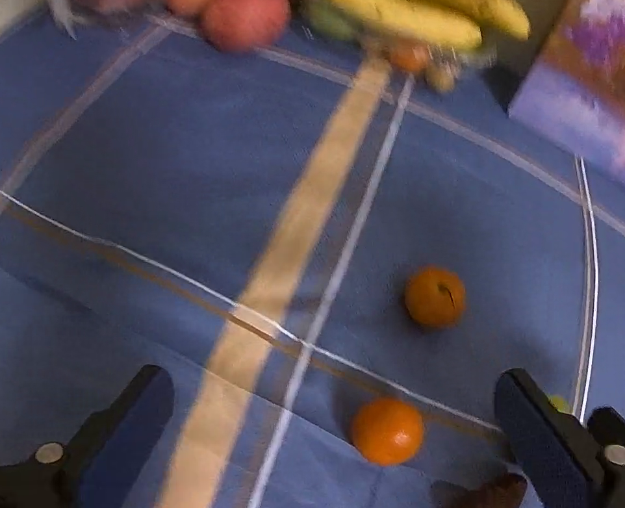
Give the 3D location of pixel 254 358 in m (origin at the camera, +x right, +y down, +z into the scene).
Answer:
(-0.031, 0.055, 0.202)

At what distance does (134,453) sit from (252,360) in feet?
0.40

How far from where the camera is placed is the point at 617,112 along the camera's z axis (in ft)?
0.96

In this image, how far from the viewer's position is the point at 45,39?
295 millimetres

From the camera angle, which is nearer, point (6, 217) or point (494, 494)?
point (494, 494)

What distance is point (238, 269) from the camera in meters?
0.22

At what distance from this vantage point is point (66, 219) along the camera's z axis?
217 mm

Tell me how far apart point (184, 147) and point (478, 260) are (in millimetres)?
215

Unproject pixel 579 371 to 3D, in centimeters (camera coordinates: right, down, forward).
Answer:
(19.0, 8.5, 23.1)

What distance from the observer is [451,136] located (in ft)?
1.01

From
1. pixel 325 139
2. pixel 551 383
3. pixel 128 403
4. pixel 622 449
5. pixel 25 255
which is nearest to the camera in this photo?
pixel 622 449

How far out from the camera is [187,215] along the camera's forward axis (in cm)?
23.3

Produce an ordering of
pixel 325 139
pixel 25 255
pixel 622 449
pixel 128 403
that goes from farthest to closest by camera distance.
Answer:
pixel 325 139 > pixel 25 255 > pixel 128 403 > pixel 622 449

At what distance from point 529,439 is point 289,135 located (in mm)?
245

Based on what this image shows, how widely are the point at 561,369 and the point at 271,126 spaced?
270mm

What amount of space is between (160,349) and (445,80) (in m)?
0.32

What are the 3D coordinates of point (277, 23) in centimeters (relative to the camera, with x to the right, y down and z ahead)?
(-3.1, -19.5, 29.7)

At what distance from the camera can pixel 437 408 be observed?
0.21m

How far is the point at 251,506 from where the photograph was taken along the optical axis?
16.7 centimetres

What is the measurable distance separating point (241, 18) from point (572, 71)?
0.30 m

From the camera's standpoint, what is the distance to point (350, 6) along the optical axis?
11.43 inches

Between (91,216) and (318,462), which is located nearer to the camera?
(318,462)

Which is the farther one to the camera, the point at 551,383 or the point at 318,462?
the point at 551,383
